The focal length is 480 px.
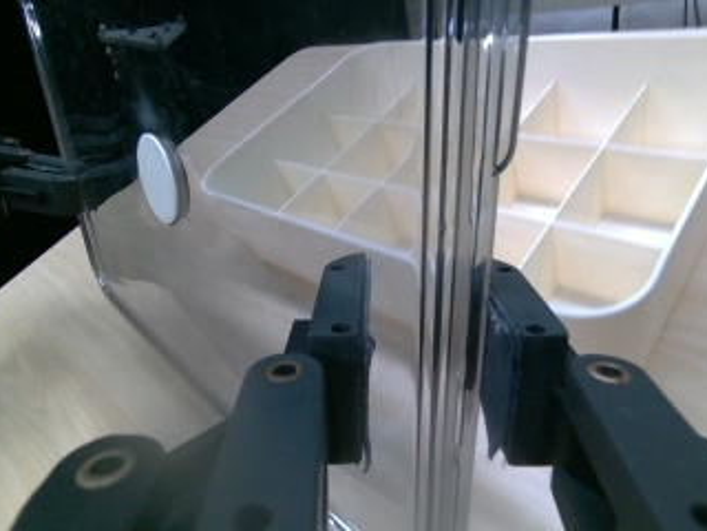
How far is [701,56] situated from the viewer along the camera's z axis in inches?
9.85

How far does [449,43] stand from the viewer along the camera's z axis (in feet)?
0.214

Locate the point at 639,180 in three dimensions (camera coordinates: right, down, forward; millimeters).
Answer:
(155, -46, 252)

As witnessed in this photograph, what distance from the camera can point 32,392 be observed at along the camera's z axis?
374 millimetres

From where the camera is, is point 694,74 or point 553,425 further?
point 694,74

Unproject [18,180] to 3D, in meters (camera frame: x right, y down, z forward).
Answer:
(-0.195, -0.050, 0.286)

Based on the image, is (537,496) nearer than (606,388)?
No

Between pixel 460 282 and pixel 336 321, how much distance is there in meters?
0.021

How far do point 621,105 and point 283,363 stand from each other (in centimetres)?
30.6

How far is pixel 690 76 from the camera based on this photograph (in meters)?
0.259

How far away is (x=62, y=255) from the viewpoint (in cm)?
51.9

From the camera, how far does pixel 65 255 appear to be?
0.518 metres

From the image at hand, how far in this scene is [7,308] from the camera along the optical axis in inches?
18.93

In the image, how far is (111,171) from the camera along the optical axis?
258 mm

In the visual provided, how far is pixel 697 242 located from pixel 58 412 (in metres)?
0.408

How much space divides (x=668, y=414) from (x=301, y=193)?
0.113 meters

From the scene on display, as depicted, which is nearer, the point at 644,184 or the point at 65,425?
the point at 644,184

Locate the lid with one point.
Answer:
[131, 290]
